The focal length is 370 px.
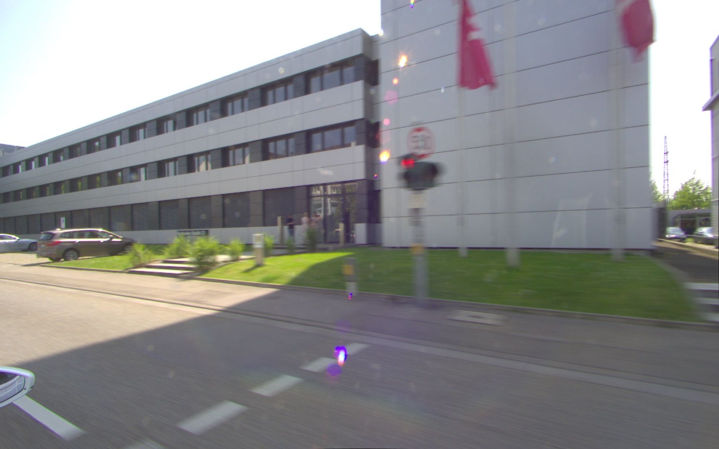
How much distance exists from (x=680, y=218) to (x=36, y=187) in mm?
75571

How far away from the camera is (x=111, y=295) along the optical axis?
370 inches

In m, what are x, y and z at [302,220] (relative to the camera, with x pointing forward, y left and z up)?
(19.44, 3.02, 0.53)

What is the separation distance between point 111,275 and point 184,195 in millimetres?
16305

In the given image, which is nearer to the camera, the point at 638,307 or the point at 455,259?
the point at 638,307

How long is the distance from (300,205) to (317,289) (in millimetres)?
13945

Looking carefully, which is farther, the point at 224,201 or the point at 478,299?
the point at 224,201

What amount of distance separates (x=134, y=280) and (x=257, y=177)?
43.1 ft

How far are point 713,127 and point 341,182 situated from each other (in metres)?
27.7

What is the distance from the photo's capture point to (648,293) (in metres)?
6.09

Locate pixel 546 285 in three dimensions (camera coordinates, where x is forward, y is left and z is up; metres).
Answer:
(7.05, -3.58, -0.99)

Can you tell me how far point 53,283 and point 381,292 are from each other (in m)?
11.0

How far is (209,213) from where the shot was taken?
1049 inches

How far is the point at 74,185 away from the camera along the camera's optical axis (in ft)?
126

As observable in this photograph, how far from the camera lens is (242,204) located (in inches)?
976

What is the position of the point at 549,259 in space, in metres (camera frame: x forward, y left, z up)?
(9.85, -5.07, -0.73)

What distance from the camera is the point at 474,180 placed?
44.8 feet

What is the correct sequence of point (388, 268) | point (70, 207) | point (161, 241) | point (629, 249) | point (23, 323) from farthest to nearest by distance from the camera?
point (70, 207)
point (161, 241)
point (629, 249)
point (388, 268)
point (23, 323)

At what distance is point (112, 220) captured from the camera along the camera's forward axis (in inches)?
1344

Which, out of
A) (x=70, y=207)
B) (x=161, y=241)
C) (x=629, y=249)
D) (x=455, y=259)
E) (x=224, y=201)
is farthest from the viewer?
(x=70, y=207)

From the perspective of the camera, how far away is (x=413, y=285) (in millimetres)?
8022

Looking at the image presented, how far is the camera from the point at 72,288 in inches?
428

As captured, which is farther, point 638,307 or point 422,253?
point 422,253
